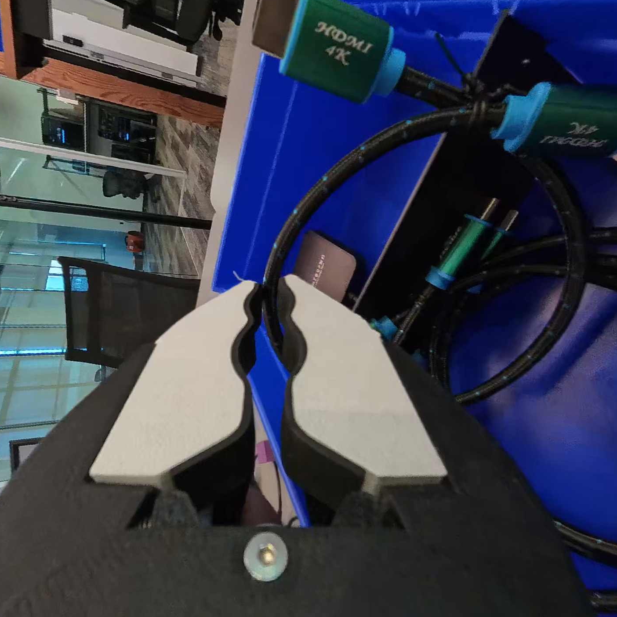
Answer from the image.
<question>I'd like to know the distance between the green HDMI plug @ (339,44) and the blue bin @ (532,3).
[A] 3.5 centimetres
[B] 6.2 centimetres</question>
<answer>B</answer>
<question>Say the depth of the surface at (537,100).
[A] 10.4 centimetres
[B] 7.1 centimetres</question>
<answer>A</answer>
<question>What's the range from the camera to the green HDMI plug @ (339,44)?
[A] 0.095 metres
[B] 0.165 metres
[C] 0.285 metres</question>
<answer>A</answer>
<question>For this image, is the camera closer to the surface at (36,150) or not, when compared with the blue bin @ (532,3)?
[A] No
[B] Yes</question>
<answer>A</answer>
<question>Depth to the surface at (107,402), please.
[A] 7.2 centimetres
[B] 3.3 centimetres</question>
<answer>A</answer>
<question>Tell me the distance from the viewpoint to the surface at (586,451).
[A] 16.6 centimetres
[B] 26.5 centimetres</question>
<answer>A</answer>
